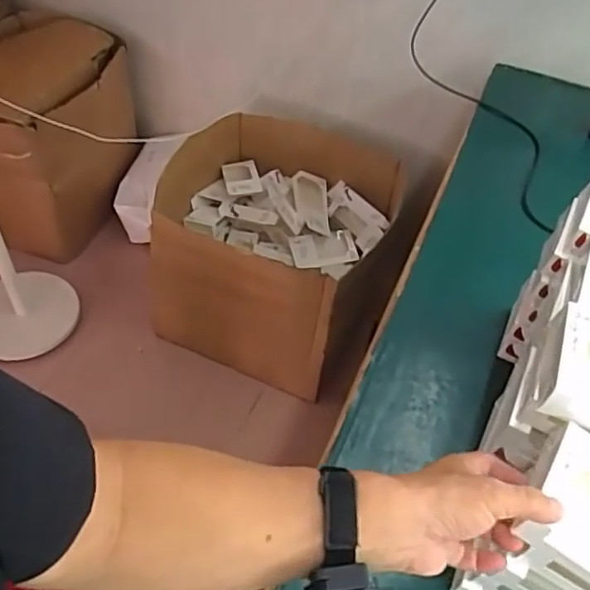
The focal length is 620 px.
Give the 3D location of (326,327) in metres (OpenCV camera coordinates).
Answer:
(0.069, 0.072, 1.440)

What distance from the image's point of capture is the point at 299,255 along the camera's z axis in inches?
67.60

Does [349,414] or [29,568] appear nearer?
[29,568]

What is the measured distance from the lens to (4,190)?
1736 mm

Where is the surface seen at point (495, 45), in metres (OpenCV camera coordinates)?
(0.462, -0.575, 1.413)

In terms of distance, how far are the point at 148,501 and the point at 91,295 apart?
1.531 metres

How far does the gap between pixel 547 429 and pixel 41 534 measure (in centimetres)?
42.7

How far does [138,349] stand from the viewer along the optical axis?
5.624 feet

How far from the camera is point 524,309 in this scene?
76.0 centimetres

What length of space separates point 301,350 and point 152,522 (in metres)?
1.131

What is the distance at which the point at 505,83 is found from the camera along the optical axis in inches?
52.46

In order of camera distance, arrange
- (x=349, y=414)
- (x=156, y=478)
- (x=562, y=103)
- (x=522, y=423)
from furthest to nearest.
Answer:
(x=562, y=103) > (x=349, y=414) > (x=522, y=423) > (x=156, y=478)

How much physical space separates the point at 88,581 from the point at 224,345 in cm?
121.4

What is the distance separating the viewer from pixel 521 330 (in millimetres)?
775

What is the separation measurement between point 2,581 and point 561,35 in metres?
1.464

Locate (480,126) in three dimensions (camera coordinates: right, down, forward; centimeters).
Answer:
(36.8, -33.8, 123.6)

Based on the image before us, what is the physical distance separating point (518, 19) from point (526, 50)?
0.260 feet

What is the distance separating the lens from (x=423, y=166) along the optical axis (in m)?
1.717

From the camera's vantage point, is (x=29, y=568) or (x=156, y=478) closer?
(x=29, y=568)

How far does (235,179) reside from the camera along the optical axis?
69.24 inches

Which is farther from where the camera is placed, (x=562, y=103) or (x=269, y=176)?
(x=269, y=176)

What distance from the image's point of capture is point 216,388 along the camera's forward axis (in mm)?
1680

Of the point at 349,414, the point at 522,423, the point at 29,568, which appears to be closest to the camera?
the point at 29,568
